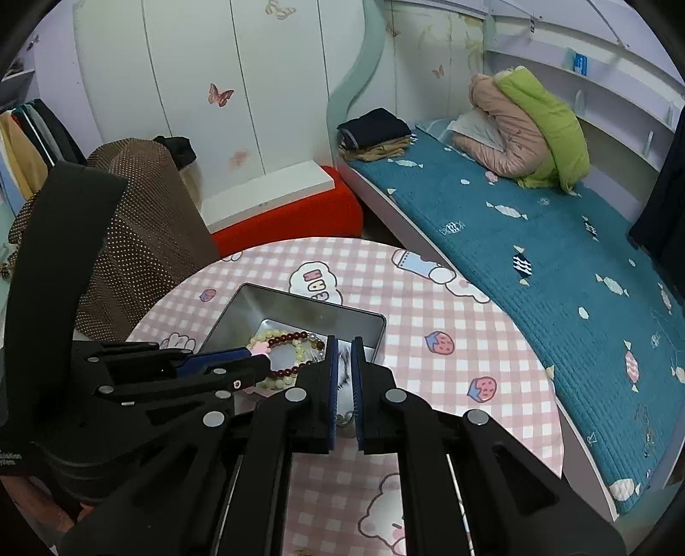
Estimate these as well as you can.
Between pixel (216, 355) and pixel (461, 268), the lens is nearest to pixel (216, 355).
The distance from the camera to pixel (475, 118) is 101.6 centimeters.
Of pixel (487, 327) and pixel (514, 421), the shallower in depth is pixel (514, 421).
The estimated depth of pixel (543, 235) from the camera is 72.5 centimeters.
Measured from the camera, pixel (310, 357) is 25.8 centimeters away.
